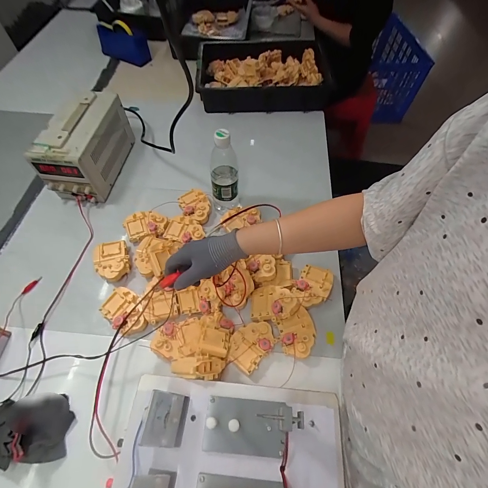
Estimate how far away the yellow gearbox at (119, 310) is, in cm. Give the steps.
Edges: (107, 297), (145, 328)
Physical span ≈ 9.8 cm
Span in the image = √((145 − 107)² + (328 − 297)²) = 49 px
Focal length ≈ 280 px
Depth = focal length × physical span / span in the image = 280 × 9.8 / 49 = 56.0 cm
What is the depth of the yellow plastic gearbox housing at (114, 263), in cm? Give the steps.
Edges: (112, 241), (112, 282)
Physical span ≈ 9.3 cm
Span in the image = 282 − 241 = 41 px
Depth = focal length × physical span / span in the image = 280 × 9.3 / 41 = 63.5 cm
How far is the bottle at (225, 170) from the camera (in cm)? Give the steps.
Edges: (222, 128), (223, 211)
Physical span ≈ 18.9 cm
Span in the image = √((223 − 222)² + (211 − 128)²) = 83 px
Depth = focal length × physical span / span in the image = 280 × 18.9 / 83 = 63.8 cm
